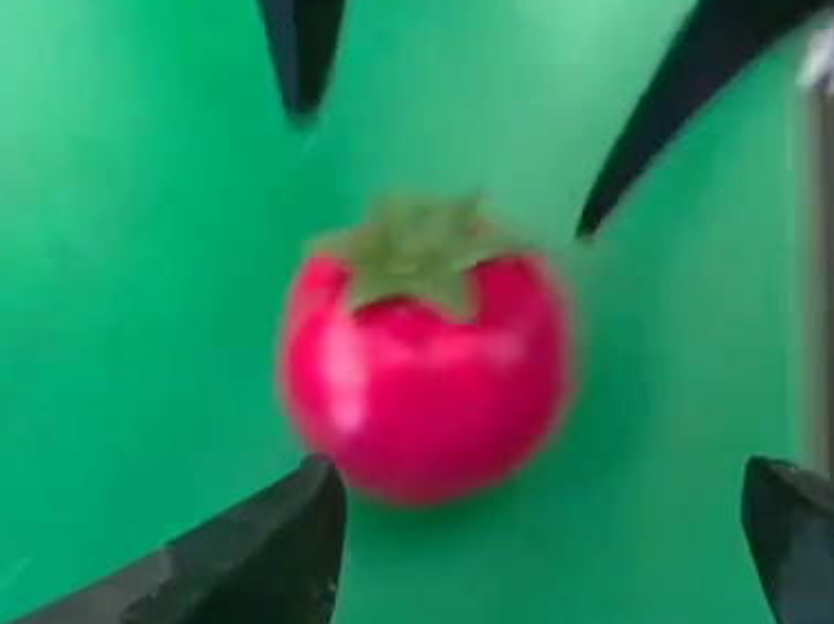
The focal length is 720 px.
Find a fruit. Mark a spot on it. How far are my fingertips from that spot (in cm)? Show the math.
Where the fingertips would meet: at (549, 486), depth ≈ 11.0 cm
Fruit: at (424, 325), depth ≈ 14.3 cm
Forward = object depth − fingertip depth = 14.3 − 11.0 = 3.3 cm
Right of the fingertips ≈ -2.2 cm
Down from the fingertips ≈ -2.6 cm
Straight-line distance = √(forward² + right² + down²) = √(3.3² + (-2.2)² + (-2.6)²) = 4.7 cm
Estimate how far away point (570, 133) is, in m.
0.26
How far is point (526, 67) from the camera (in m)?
0.27
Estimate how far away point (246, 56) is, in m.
0.26
